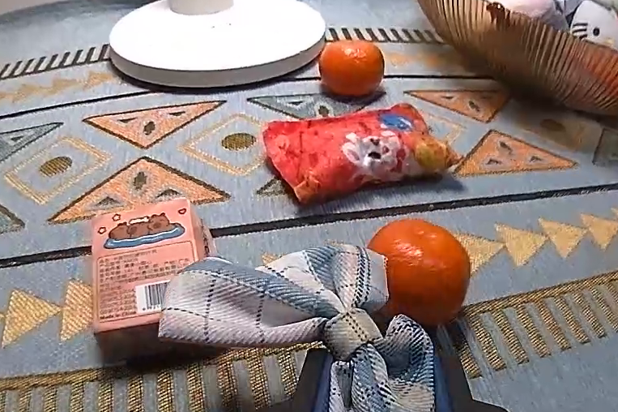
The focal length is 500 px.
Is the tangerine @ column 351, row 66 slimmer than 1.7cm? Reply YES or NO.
NO.
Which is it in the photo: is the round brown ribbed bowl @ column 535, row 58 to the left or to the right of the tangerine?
Right.
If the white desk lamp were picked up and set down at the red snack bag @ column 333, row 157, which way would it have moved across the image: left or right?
Right.
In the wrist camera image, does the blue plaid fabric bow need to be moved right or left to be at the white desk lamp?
Left.
